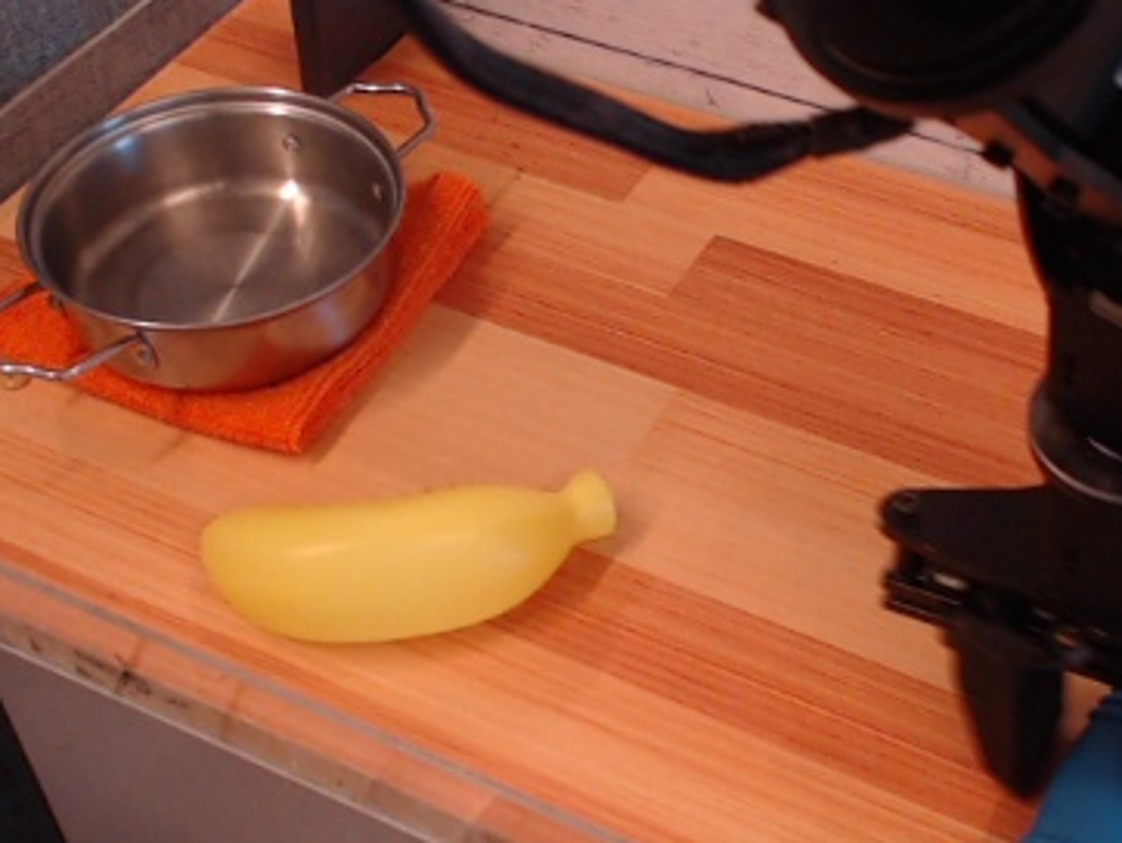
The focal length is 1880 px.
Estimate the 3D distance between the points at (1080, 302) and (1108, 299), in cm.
0.7
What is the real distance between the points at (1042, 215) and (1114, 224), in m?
0.014
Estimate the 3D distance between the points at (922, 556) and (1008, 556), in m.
0.024
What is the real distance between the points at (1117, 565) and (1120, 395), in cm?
4.4
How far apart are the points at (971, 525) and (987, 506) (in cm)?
0.6
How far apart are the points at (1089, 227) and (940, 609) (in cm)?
10.2
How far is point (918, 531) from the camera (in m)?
0.376
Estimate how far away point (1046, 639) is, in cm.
38.3
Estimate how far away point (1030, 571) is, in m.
0.366
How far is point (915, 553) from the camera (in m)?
0.389
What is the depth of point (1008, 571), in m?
0.367
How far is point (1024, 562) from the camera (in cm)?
36.8
